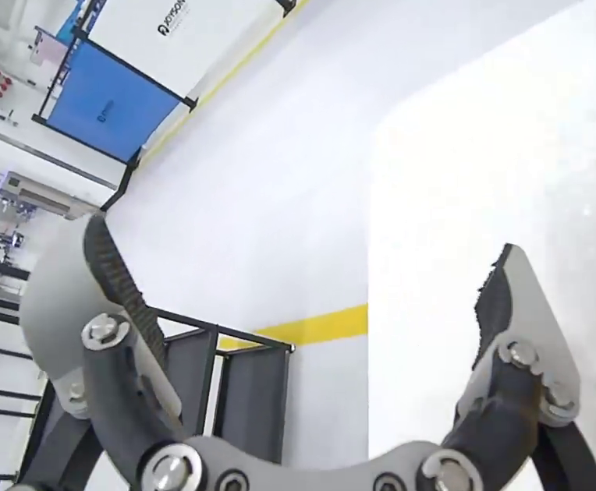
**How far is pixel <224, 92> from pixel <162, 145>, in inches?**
Approximately 46.0 inches.

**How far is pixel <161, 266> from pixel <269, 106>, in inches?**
Approximately 51.5 inches.

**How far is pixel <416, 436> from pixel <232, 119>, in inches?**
Approximately 106.0 inches.

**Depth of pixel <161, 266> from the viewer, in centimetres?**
About 261.5 centimetres.

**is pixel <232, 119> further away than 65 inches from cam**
yes

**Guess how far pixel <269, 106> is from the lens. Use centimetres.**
229.9 centimetres from the camera.

